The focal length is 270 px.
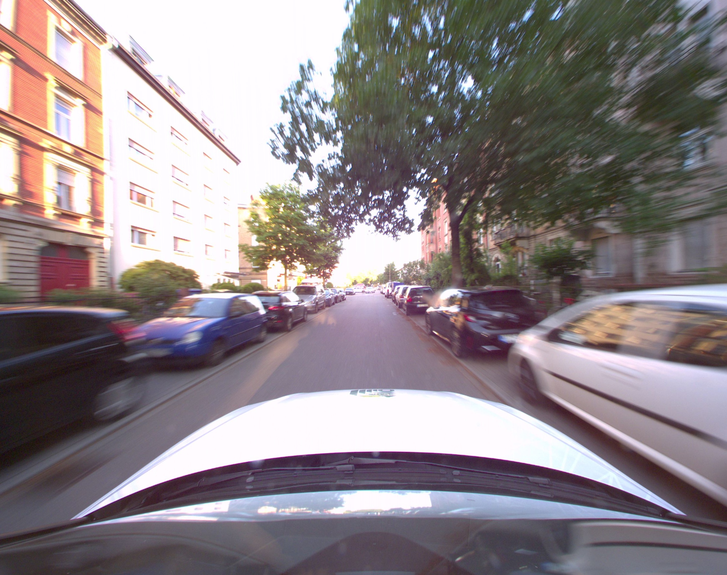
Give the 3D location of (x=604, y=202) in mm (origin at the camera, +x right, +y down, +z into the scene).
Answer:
(7475, -2600, 8642)

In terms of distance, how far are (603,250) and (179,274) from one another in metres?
23.4

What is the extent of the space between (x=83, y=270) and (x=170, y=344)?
1560 cm

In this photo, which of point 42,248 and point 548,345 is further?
point 42,248

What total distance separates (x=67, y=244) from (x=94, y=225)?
6.20 ft

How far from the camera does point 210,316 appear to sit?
5.92 metres

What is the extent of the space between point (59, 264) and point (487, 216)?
2000cm

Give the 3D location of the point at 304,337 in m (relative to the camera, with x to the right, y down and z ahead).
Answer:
(-2.01, 1.59, 8.50)

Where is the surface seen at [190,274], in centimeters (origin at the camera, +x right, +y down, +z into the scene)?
(-1114, -73, 1699)

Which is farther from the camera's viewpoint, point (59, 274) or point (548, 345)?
point (59, 274)

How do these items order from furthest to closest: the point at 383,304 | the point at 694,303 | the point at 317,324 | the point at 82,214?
1. the point at 383,304
2. the point at 82,214
3. the point at 317,324
4. the point at 694,303

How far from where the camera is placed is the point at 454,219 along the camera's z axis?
36.1ft

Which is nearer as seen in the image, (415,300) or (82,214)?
(415,300)

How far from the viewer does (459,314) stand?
17.9 feet

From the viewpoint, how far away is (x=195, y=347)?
5.12m

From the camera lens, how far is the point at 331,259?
29739 millimetres

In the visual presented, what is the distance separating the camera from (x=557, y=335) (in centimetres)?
302

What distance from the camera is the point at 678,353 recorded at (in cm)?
197

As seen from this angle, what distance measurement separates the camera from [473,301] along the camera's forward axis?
17.7 ft

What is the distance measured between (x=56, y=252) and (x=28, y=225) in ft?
14.0

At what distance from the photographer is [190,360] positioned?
5.06 metres

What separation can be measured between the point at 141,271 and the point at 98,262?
2.11 meters

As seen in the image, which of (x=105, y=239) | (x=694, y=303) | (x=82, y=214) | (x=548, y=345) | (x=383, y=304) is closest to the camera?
(x=694, y=303)
